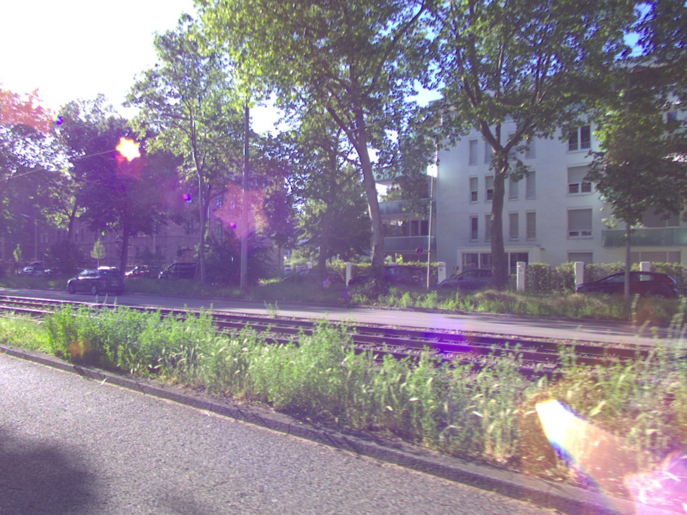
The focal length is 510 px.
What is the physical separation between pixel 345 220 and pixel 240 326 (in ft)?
110

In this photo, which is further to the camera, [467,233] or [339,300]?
[467,233]

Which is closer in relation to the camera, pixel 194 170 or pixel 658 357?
pixel 658 357

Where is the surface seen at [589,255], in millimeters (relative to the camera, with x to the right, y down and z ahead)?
(16470, -128, 37140)

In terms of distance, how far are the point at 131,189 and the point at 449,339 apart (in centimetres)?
3264

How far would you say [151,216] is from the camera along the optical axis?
155 feet

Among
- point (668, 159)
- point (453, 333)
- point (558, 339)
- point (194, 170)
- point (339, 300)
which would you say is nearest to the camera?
point (558, 339)

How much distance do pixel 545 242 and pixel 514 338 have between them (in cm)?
2928

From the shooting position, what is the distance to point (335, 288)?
28956 mm

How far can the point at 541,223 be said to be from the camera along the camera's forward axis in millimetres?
38592

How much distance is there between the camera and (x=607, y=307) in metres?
18.6

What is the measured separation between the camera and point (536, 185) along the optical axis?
38.8 m

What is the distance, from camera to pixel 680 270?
3027cm

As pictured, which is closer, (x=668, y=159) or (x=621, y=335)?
(x=621, y=335)

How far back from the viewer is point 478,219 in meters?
41.1

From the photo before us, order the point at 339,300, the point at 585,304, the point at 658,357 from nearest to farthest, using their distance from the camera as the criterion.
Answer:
the point at 658,357
the point at 585,304
the point at 339,300

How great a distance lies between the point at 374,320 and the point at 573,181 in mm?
28225

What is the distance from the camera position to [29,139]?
4254cm

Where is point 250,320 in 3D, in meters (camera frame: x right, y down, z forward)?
(-2.63, 1.72, 14.31)

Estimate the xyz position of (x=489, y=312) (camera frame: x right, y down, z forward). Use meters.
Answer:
(4.97, 1.84, 18.52)

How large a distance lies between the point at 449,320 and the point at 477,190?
2730cm

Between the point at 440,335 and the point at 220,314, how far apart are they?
6.73 metres

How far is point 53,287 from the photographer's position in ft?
118
